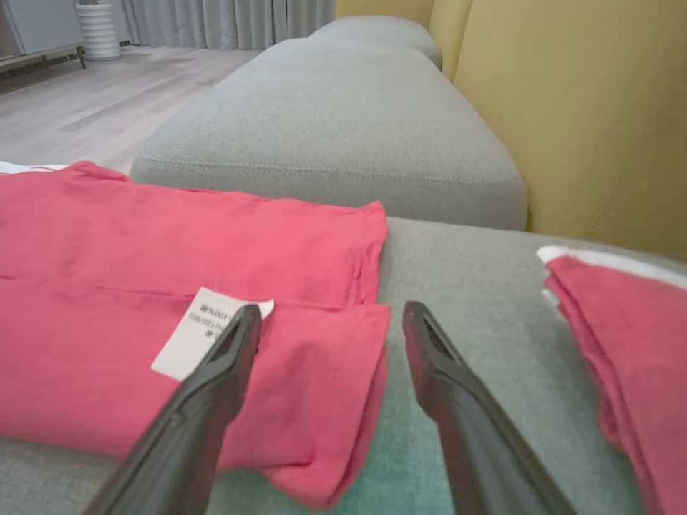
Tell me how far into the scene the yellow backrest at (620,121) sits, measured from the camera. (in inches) ~14.6 inches.
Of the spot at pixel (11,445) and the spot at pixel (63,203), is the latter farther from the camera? Yes.
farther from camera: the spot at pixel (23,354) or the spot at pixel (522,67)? The spot at pixel (522,67).
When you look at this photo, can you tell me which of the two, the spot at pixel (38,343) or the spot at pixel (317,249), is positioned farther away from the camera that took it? The spot at pixel (317,249).
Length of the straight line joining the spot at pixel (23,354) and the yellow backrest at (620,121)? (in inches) ~19.9 inches.
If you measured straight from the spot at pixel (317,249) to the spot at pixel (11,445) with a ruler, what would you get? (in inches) ~6.6 inches.
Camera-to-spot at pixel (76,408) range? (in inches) ~4.5 inches.
